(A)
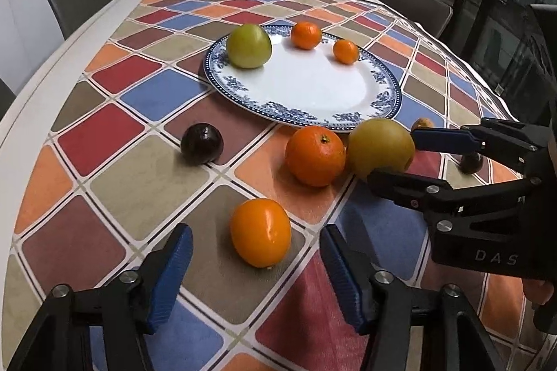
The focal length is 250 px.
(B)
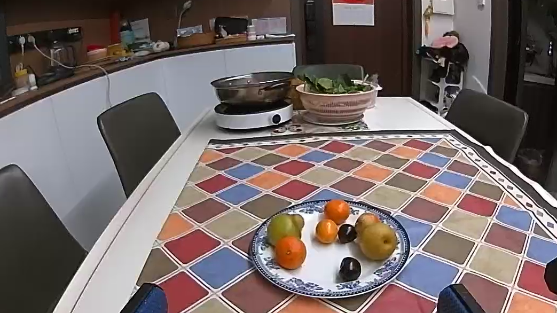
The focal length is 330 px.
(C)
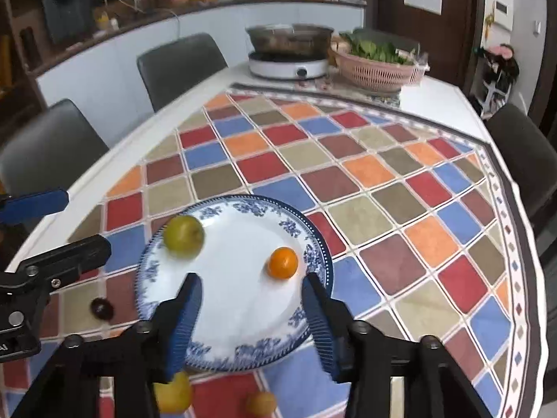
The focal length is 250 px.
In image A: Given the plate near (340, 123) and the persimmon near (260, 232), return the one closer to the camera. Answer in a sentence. Of the plate near (340, 123) and the persimmon near (260, 232), the shallower in depth is the persimmon.
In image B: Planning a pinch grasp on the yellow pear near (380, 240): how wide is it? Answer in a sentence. A grasp on the yellow pear near (380, 240) requires a jaw opening of about 4.9 centimeters.
